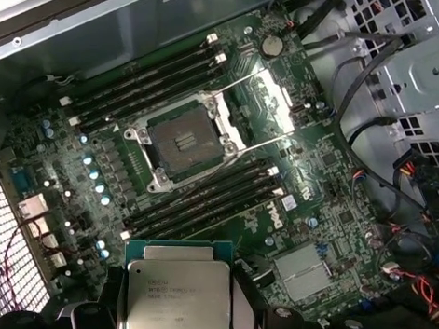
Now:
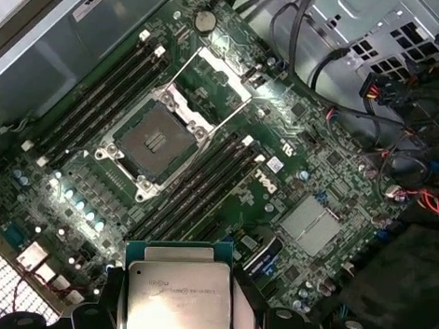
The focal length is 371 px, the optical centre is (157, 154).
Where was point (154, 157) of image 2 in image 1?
[178, 155]
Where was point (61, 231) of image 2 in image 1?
[67, 193]
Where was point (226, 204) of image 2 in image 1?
[230, 223]
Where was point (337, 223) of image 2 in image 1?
[328, 278]
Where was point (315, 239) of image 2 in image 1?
[302, 286]
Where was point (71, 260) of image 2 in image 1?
[67, 223]
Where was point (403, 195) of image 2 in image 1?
[399, 274]
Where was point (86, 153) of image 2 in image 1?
[116, 128]
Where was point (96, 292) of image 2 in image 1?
[80, 264]
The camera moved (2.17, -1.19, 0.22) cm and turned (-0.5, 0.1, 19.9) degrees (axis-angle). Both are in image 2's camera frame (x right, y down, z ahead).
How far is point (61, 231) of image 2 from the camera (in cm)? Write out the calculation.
In image 1: (67, 193)
Lens distortion: small
Corrected for the turn = (67, 193) rotated by (0.5, -0.1, -19.9) degrees = (85, 218)
Parallax in x = 85 - 61 = 24 px
Pixels from centre = 85 - 157 = -72 px
Depth = (focal length · move right - pixels from centre · move ahead) / parallax = (371 · 2.17 - (-72) · 0.22) / 24 = (805.07 - (-15.84)) / 24 = 820.91 / 24 = 34.2 cm
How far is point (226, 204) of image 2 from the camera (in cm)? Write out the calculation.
In image 1: (230, 223)
Lens distortion: small
Corrected for the turn = (230, 223) rotated by (0.5, -0.1, -19.9) degrees = (248, 191)
Parallax in x = 248 - 226 = 22 px
Pixels from centre = 248 - 157 = 91 px
Depth = (focal length · move right - pixels from centre · move ahead) / parallax = (371 · 2.17 - 91 · 0.22) / 22 = (805.07 - 20.02) / 22 = 785.05 / 22 = 35.7 cm
